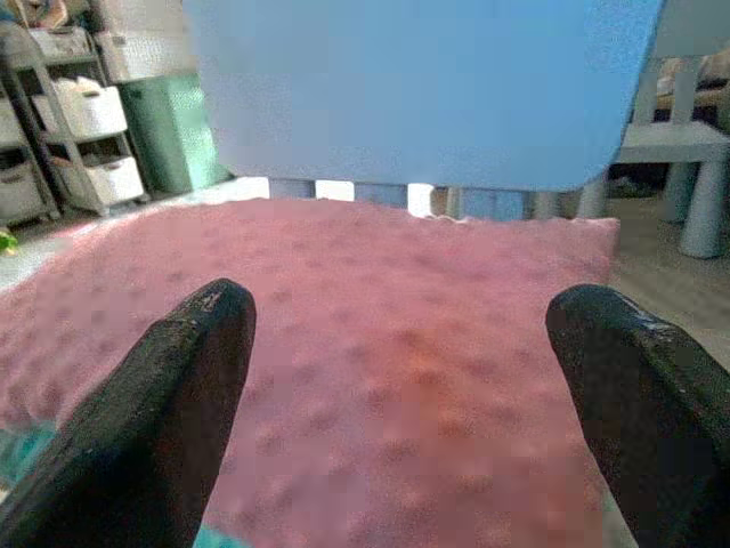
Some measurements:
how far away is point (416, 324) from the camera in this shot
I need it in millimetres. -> Approx. 172 mm
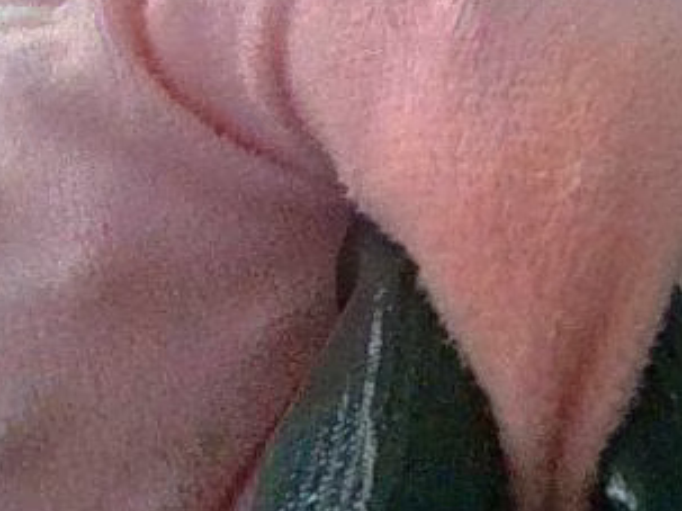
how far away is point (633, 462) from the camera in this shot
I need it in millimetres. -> Approx. 60 mm
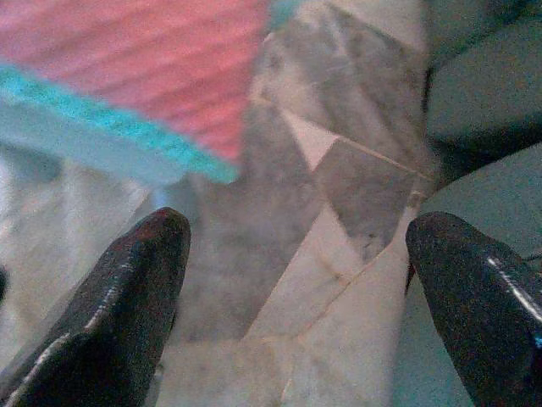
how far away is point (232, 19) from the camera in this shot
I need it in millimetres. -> Approx. 273 mm
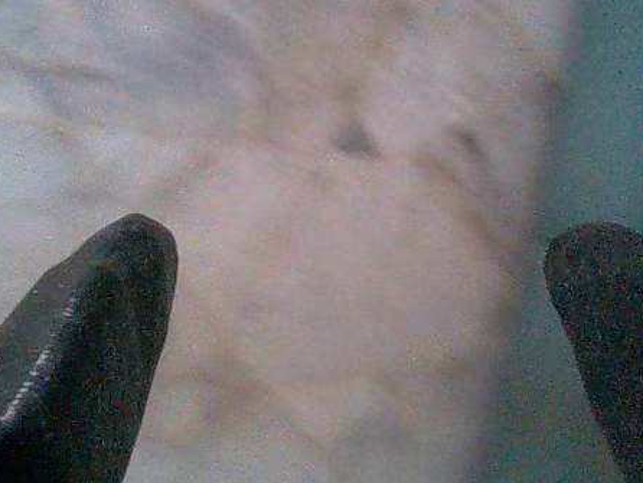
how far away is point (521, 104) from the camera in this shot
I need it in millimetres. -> Approx. 828 mm
